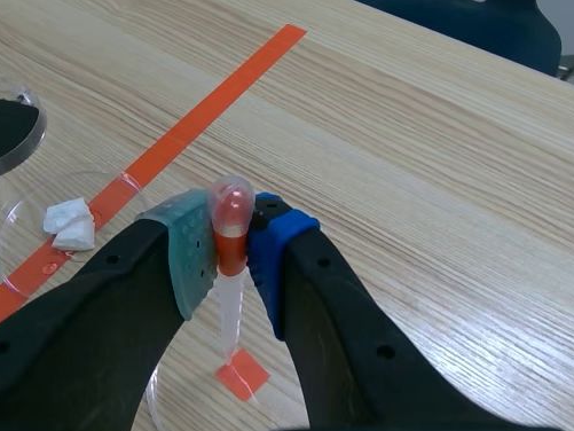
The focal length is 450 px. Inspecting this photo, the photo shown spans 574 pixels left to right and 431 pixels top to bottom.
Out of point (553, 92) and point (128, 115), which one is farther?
point (553, 92)

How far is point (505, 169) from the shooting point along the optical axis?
30.2 centimetres

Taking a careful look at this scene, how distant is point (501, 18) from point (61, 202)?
854mm

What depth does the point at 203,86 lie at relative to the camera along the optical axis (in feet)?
1.10

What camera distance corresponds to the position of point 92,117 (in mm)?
316

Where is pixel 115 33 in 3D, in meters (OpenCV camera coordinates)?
(-0.144, -0.153, 0.365)

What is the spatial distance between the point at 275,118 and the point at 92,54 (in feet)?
0.54

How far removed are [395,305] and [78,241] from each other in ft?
0.60

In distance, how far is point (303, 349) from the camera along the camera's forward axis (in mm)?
89

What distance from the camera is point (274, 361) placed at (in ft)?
0.77

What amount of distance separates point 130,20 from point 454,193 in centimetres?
29.9

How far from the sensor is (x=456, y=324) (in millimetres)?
247

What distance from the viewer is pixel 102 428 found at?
0.245 ft

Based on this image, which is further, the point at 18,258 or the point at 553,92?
the point at 553,92

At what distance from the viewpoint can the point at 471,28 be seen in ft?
2.69

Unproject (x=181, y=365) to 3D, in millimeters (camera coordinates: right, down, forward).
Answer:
(-54, 77, 231)

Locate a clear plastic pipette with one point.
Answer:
[229,290]

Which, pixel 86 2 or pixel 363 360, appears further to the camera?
pixel 86 2
